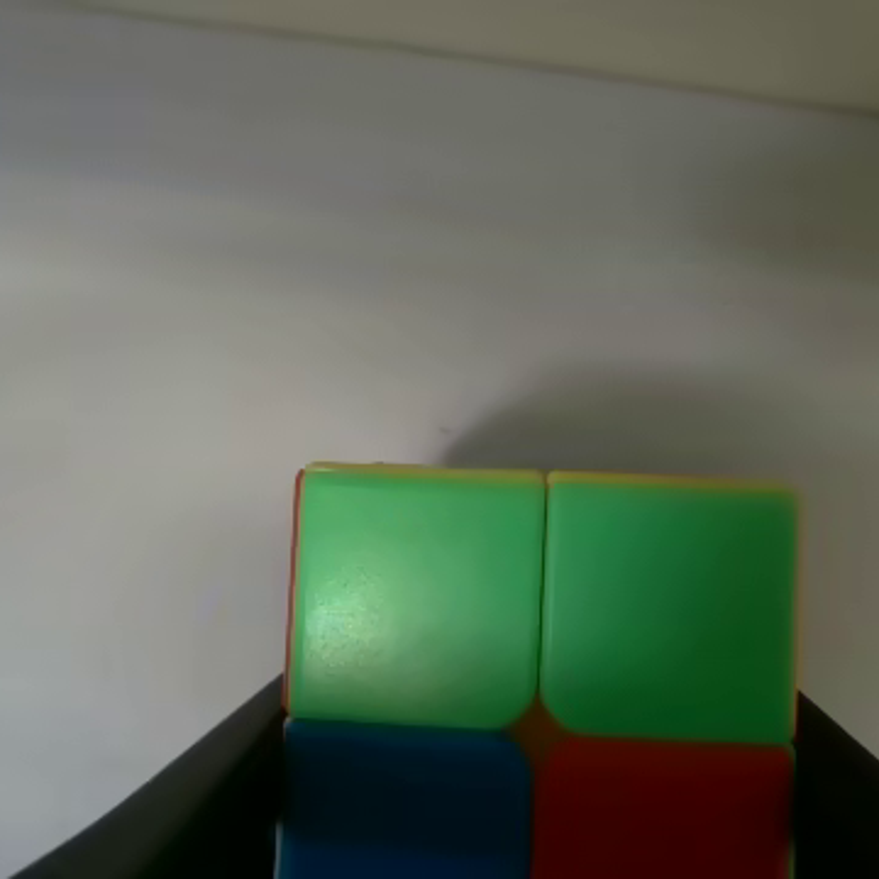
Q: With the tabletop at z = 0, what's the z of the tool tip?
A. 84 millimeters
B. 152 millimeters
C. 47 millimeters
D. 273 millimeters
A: C.
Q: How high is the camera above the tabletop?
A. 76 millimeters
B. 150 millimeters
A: B.
